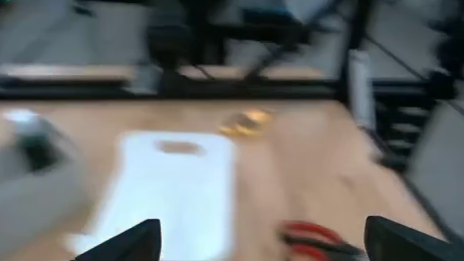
<question>If the gripper's shell got scuffed by the bottle seen at x=32, y=132, which side, right or left in the camera's view, would the scuff least likely be on?
1) right
2) left</question>
<answer>1</answer>
<question>Holding the bottle seen at x=32, y=132 still, which way must the gripper be shifted, right or left as the camera sees it, to end up at the bottle seen at x=32, y=132?
1) left
2) right</question>
<answer>1</answer>
